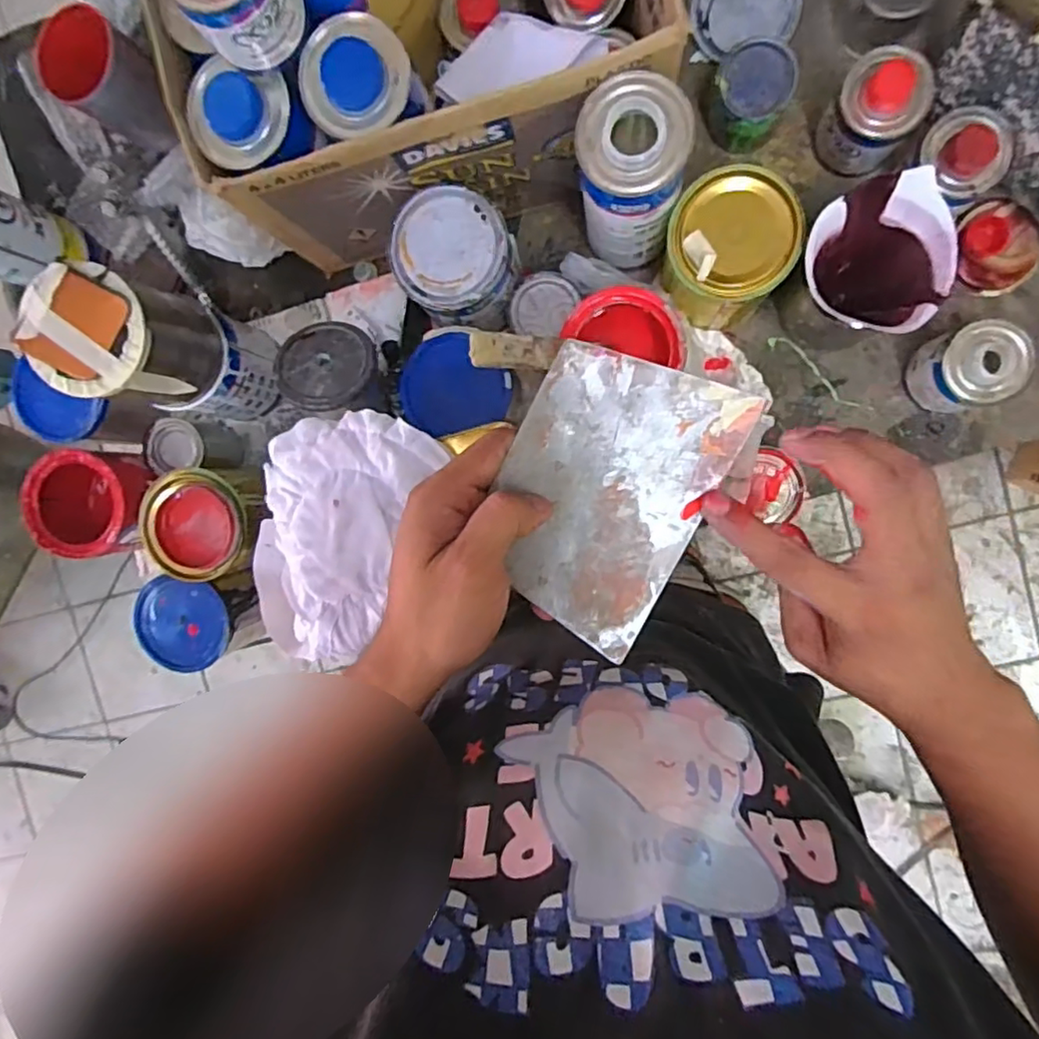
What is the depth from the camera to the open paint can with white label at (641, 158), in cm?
52.0
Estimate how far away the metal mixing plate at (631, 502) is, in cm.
30.3
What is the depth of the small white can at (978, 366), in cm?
56.3
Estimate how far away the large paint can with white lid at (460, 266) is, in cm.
58.0
